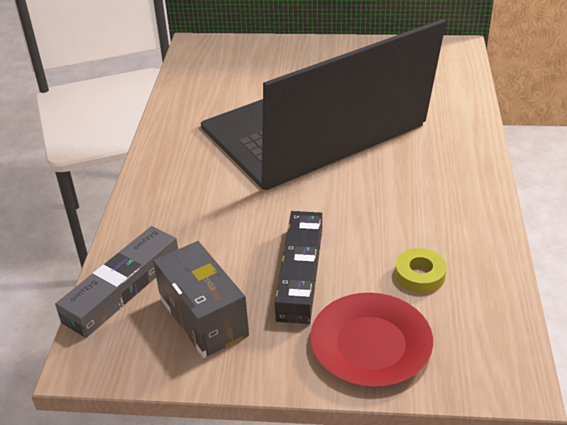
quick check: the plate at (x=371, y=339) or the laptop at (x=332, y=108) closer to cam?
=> The plate
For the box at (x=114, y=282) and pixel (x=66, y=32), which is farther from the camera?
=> Pixel (x=66, y=32)
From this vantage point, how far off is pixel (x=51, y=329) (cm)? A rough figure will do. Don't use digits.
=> Two hundred thirty centimetres
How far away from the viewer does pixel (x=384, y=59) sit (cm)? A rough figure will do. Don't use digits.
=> One hundred twenty centimetres
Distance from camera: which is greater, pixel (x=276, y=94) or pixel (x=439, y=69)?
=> Pixel (x=439, y=69)
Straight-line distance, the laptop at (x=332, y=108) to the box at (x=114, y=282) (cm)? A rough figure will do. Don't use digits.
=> Forty-two centimetres
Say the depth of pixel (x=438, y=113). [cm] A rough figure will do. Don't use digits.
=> One hundred forty centimetres
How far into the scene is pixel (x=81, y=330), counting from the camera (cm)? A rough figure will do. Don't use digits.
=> One hundred three centimetres
